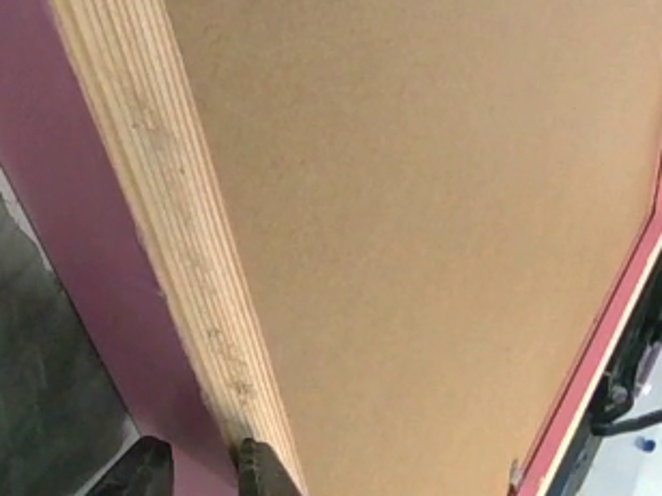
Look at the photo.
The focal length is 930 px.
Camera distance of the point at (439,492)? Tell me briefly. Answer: Maybe 29.5 cm.
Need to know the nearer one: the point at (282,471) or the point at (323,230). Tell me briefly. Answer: The point at (282,471), by the look of it.
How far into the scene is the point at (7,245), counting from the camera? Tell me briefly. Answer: It's about 11.6 cm away.
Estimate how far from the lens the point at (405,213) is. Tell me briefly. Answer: 21.8 cm or so.
